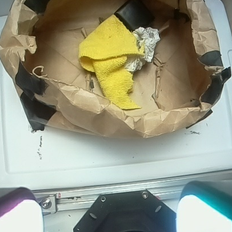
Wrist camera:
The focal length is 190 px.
Prompt: Edge to edge, how wide is the glossy black box at 135,12, in cm?
Response: Roughly 4.9 cm.

Prompt: Say the depth of the white lid at 100,158. (Unit: cm)
Response: Roughly 30.7 cm.

